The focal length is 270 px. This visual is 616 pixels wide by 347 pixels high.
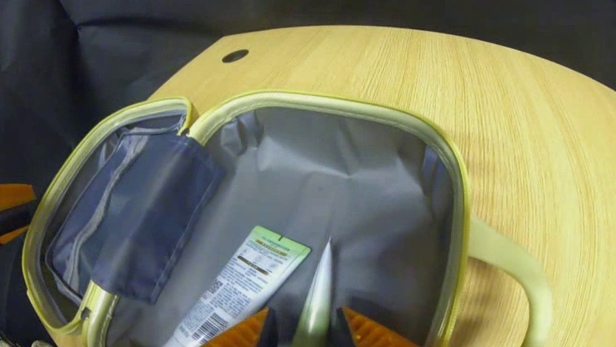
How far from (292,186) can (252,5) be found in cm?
46.6

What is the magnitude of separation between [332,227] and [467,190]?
0.356 feet

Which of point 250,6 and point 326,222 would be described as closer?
point 326,222

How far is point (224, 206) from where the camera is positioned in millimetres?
223

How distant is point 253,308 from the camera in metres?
0.163

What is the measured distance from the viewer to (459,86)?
0.948 feet

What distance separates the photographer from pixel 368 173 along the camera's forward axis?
0.731 feet

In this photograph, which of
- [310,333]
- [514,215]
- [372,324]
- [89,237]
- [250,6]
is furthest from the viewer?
[250,6]

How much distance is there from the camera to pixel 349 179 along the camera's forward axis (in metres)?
0.226

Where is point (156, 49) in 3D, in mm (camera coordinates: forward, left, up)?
(567, 401, 394)

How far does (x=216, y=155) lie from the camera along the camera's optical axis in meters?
0.226

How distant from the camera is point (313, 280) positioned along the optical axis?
16.4 centimetres

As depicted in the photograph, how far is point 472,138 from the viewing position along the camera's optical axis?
0.789ft

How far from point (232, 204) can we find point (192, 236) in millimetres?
47

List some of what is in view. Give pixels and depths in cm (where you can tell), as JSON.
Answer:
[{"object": "flat white tube", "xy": [237, 287], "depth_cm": 17.4}, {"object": "wooden table", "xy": [558, 141]}, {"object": "thin green tube", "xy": [311, 326], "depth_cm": 13.5}, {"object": "suitcase", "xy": [348, 184], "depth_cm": 22.4}]

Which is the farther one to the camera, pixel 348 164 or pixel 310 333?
pixel 348 164

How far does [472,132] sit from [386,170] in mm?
126

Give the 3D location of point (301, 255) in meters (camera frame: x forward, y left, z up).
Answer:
(0.185, 0.005, -0.067)
